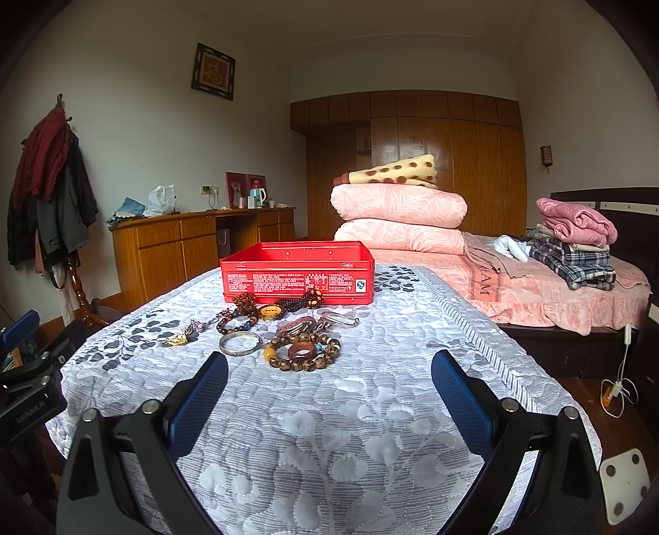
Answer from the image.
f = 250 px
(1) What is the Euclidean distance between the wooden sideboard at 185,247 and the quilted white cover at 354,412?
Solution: approx 6.2ft
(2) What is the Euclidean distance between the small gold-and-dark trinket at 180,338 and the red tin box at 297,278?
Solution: approx 0.6ft
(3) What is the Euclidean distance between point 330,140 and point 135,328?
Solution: approx 14.7ft
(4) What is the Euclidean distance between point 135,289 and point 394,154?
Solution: approx 11.5ft
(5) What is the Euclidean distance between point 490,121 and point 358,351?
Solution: approx 13.2ft
